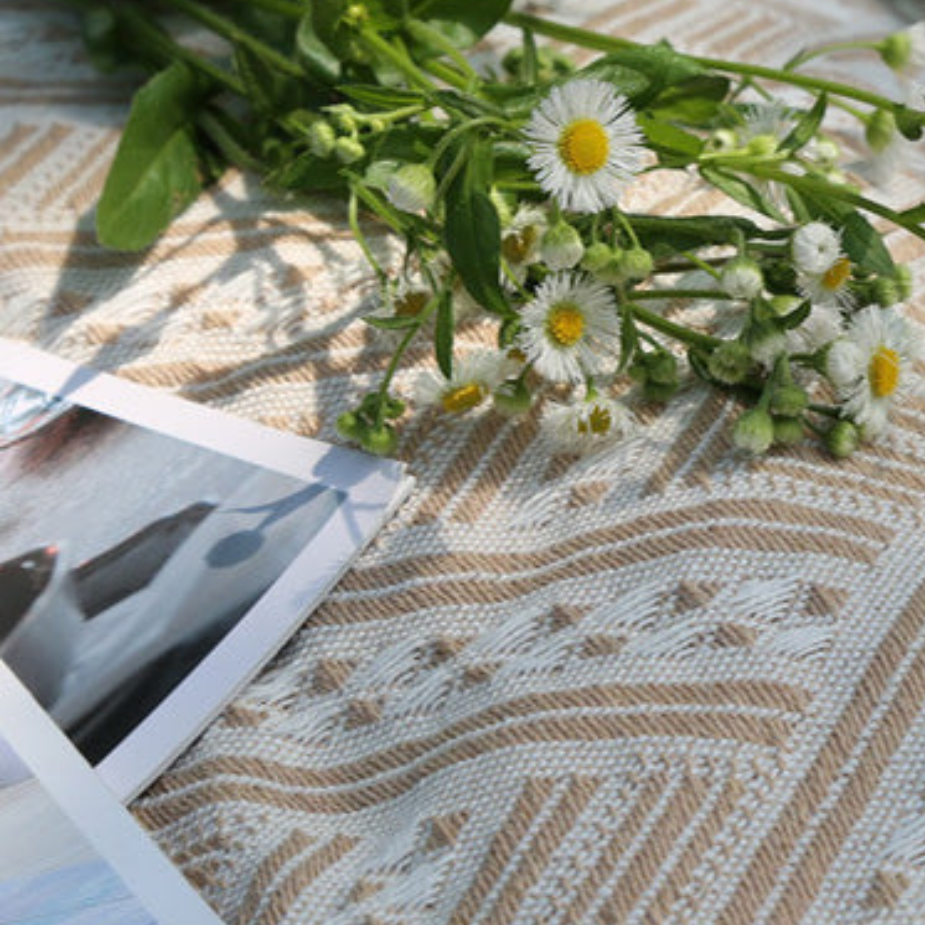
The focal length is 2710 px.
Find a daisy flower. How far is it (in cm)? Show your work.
Location: (584, 145)
Edges: (579, 80), (591, 212)
Span in the image = √((591 - 579)² + (212 - 80)²) = 133 px
Physical span ≈ 2.3 cm
Distance from the camera = focal length · physical span / span in the image = 2710 · 2.3 / 133 = 46.9 cm
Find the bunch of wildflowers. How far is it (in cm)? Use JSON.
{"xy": [584, 229], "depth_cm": 49.2}
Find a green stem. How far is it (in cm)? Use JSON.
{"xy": [874, 100], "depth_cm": 50.3}
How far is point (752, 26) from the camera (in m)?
0.676
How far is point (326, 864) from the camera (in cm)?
47.2
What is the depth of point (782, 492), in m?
0.507
